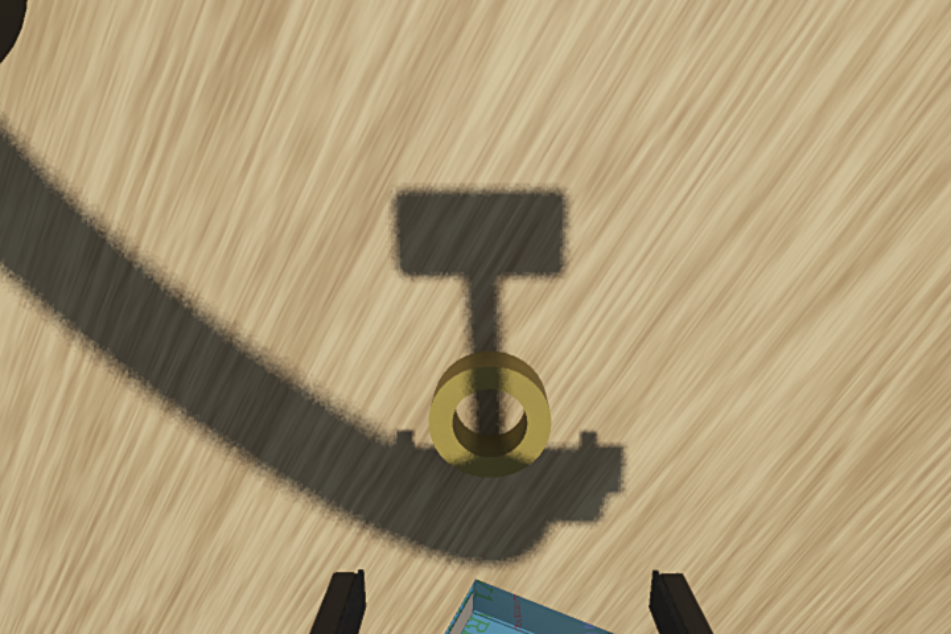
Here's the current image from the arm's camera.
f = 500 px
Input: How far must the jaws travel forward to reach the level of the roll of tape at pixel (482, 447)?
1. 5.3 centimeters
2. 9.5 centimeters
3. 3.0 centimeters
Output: 2.
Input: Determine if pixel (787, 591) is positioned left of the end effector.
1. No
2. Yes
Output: 1.
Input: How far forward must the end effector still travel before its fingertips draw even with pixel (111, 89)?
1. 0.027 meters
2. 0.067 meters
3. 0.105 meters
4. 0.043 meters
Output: 3.
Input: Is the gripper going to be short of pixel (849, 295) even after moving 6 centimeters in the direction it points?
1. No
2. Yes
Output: 2.
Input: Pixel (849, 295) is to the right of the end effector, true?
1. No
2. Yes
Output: 2.
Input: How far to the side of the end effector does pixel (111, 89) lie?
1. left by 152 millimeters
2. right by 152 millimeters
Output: 1.
